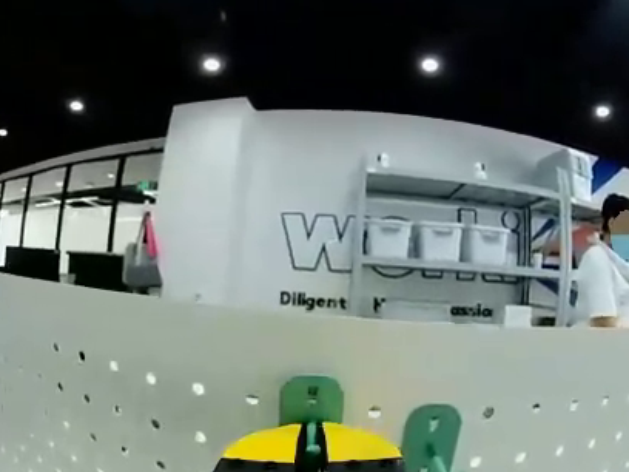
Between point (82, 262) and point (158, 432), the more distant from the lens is point (82, 262).
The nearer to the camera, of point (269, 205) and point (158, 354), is point (158, 354).
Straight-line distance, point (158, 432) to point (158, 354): 4 centimeters.
